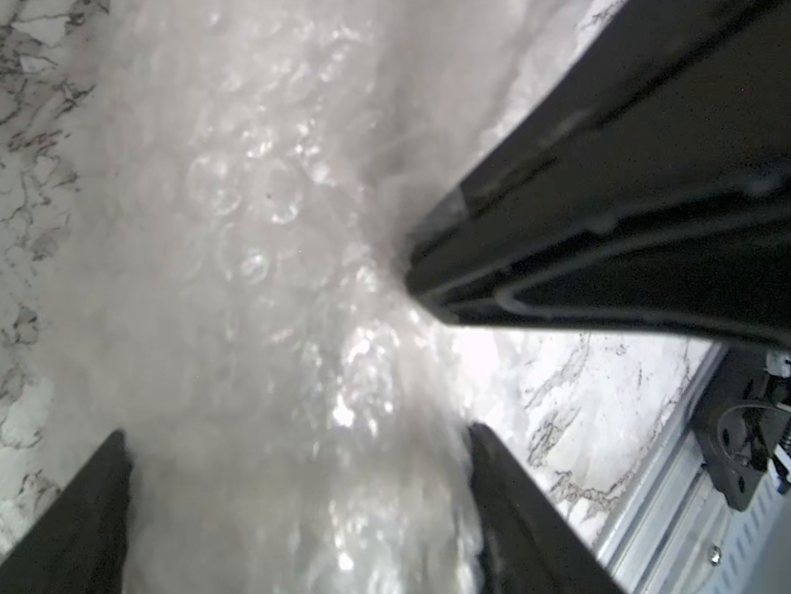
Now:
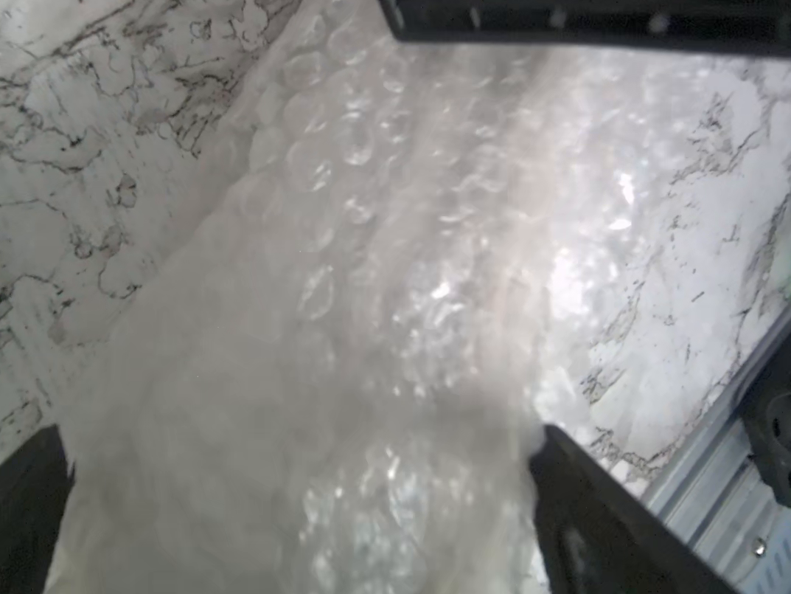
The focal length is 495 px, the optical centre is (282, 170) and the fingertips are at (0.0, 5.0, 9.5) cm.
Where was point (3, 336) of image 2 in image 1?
out of view
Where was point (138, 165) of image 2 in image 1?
[38, 295]
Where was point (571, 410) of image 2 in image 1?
[522, 450]
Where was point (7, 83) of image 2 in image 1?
out of view
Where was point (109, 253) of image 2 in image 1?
[10, 399]
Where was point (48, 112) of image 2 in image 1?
out of view
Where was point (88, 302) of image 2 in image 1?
out of view
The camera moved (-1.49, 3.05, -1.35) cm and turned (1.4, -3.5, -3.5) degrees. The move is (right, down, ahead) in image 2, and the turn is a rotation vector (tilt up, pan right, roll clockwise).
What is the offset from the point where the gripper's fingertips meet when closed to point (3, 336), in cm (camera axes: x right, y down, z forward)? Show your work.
In image 1: out of view, so can't triangulate
Depth by eye ≈ 12.9 cm
Right of the camera ≈ -7.3 cm
Down from the camera ≈ 4.1 cm
Offset = (right, down, depth) − fingertips = (-7.3, 4.1, 12.9) − (0.0, 5.0, 9.5) = (-7.3, -0.9, 3.4) cm
Would the fingertips close on that exact spot? no
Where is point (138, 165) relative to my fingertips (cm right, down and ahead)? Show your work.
In image 1: (38, 295)
Lens distortion: small
With the camera's turn undone = (38, 295) rotated by (-1.4, 3.5, 3.5) degrees = (66, 290)
Shift in y = 290 − 165 = 125 px
Pixels from centre = 290 − 170 = 120 px
Depth = (focal length × move down − pixels from centre × move ahead) / shift = (495 × 3.05 − 120 × (-1.35)) / 125 = (1509.75 − (-162)) / 125 = 1671.75 / 125 = 13.4 cm
Right of the camera = (x − centre x) × depth / focal length = (138 − 282) × 13.4 / 495 = -3.9 cm
Down from the camera = (y − centre y) × depth / focal length = (165 − 170) × 13.4 / 495 = -0.1 cm
Offset = (right, down, depth) − fingertips = (-3.9, -0.1, 13.4) − (0.0, 5.0, 9.5) = (-3.9, -5.1, 3.9) cm
Would the fingertips close on that exact spot? no
